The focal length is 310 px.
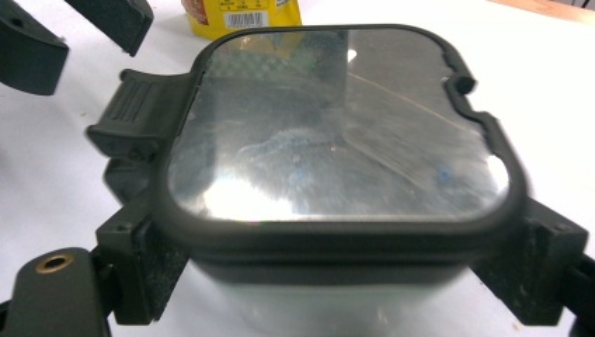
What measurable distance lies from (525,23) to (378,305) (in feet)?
0.904

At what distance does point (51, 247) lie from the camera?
149mm

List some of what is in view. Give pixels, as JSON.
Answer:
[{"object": "lid", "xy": [337, 132]}]

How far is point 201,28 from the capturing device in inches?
9.98

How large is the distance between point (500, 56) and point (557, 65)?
0.038 m

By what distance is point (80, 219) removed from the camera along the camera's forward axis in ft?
0.517

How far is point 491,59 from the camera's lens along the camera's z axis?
0.750 ft

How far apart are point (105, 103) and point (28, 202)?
3.21 inches

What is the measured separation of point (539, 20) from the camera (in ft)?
0.855

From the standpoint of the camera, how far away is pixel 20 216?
160 millimetres

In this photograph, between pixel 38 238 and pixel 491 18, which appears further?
pixel 491 18

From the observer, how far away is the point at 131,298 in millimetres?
70

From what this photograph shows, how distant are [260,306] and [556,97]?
0.741 ft

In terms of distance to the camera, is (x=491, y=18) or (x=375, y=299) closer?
(x=375, y=299)

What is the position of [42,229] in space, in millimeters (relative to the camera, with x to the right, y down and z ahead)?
(-130, 31, 155)

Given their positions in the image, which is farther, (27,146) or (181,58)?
(181,58)

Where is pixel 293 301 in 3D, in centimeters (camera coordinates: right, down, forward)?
(-0.1, 5.6, 12.9)

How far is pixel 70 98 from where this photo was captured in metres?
0.218
